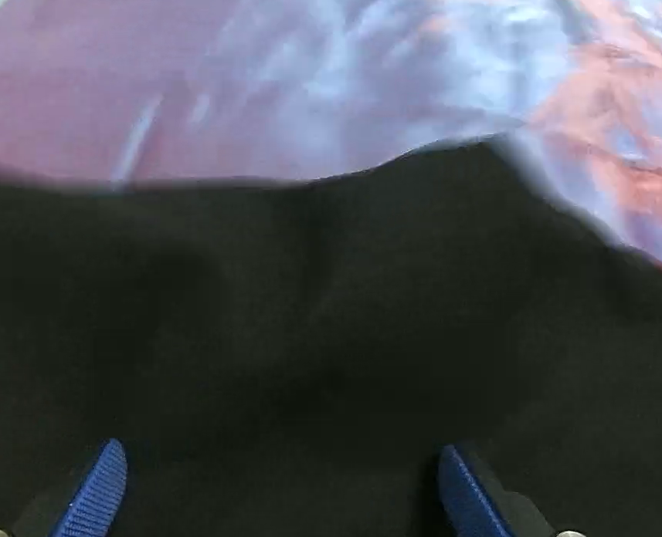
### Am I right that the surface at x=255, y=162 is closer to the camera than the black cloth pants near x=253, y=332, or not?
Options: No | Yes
No

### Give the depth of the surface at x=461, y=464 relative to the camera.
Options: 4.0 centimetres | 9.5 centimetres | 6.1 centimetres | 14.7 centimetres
9.5 centimetres

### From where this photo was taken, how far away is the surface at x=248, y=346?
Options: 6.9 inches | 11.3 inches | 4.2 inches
4.2 inches

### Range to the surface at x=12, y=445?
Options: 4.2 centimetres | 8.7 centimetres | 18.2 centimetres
8.7 centimetres

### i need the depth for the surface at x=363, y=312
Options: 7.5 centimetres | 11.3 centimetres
11.3 centimetres

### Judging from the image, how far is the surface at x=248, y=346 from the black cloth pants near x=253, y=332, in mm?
4 millimetres

